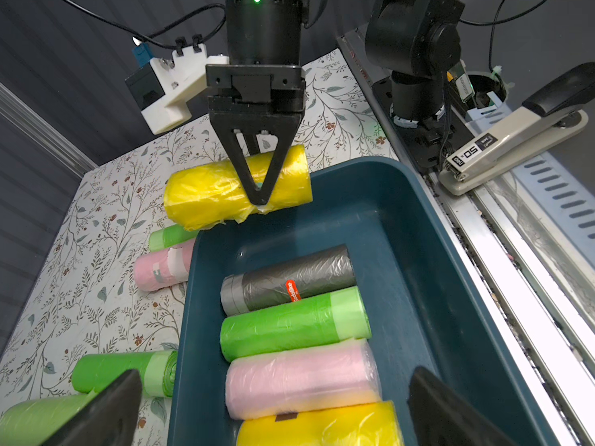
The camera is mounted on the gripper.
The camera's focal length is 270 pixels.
Which side of the gripper, left or right, faces away from the yellow roll at [204, 192] in the camera image? right
Would swinging the camera left bring the yellow roll at [204, 192] closer to the middle of the image? yes
